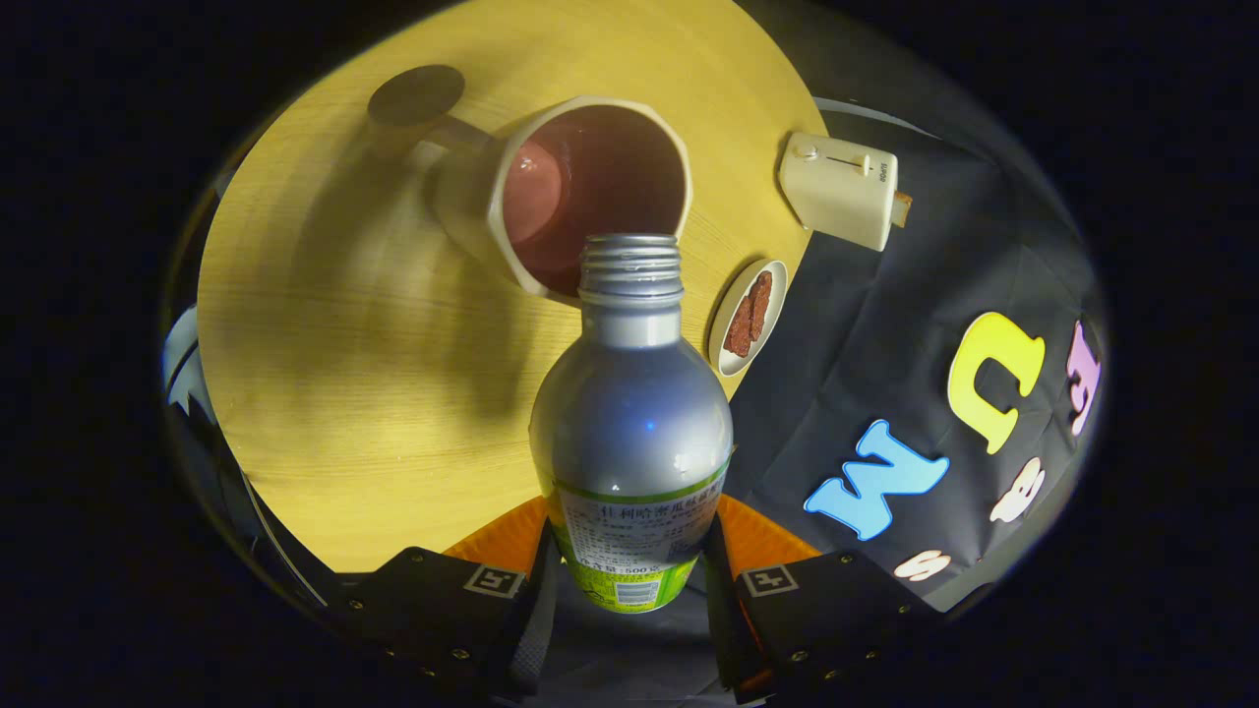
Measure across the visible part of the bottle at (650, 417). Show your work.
True size ≈ 5.7 cm
Edges: (531, 444), (727, 400)
Apparent size = sqrt((727 - 531)^2 + (444 - 400)^2) = 201 px
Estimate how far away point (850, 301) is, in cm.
57.8
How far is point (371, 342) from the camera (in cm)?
14.8
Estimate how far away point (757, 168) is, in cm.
30.5
